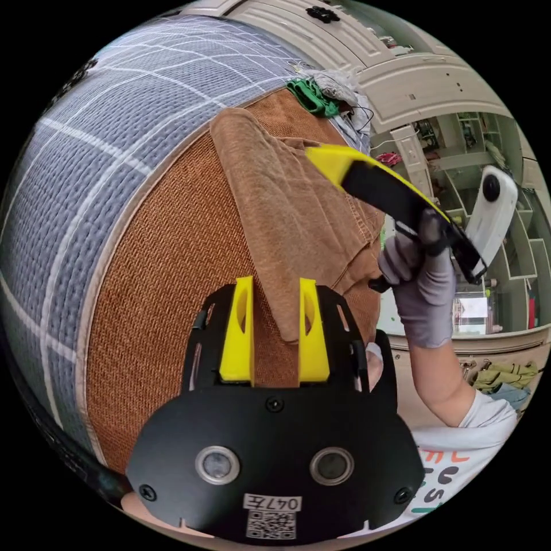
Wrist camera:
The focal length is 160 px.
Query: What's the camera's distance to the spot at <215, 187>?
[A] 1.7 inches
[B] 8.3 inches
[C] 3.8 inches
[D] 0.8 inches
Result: B
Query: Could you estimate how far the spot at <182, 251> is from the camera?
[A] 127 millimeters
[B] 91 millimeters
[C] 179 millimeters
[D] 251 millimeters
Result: C
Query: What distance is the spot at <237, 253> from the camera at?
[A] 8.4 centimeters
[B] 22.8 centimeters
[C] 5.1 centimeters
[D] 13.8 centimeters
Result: B
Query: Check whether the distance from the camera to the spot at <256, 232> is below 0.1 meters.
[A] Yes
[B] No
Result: B
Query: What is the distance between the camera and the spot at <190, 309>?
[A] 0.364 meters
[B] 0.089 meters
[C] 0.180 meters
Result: C
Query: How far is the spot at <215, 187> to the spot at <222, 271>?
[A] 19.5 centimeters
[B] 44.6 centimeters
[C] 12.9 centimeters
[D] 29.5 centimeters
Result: C
